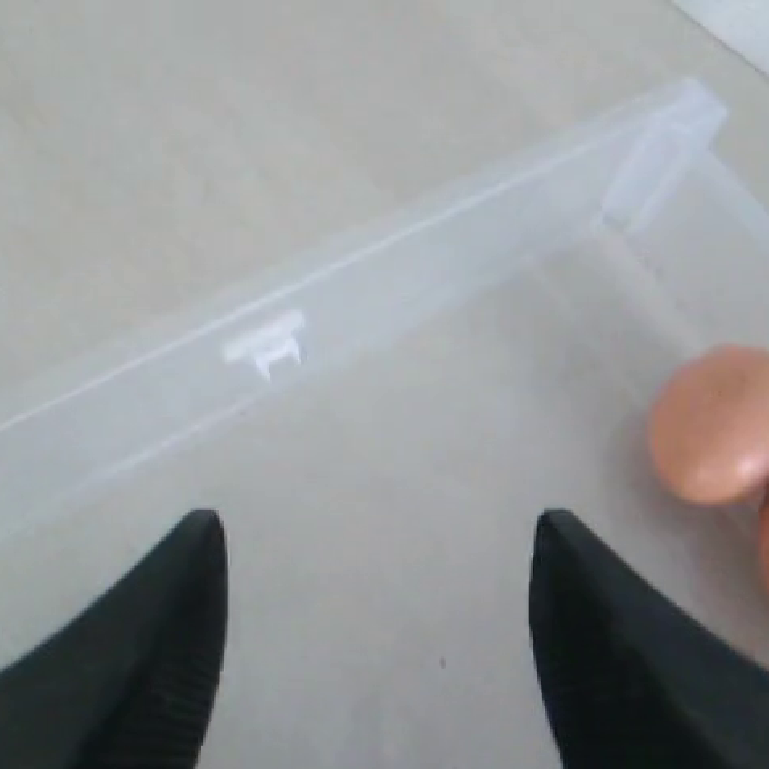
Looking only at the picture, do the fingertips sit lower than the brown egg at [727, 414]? yes
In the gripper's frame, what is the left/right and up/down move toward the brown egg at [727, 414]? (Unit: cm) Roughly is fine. right by 11, down by 3
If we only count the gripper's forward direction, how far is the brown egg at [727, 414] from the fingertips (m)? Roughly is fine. 0.13
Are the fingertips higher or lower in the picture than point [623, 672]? higher
